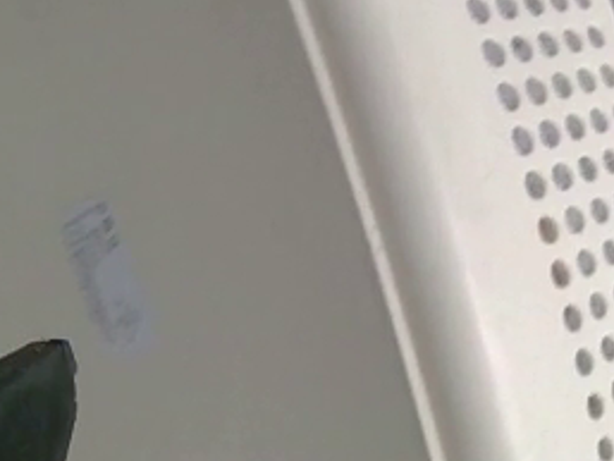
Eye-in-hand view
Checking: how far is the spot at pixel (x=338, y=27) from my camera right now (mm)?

176 millimeters

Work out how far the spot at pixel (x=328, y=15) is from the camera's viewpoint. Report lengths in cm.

17.6 centimeters

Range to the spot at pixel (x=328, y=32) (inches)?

6.9 inches

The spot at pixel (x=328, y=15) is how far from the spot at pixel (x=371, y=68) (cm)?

1.2 centimeters

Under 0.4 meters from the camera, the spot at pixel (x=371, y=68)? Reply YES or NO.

YES

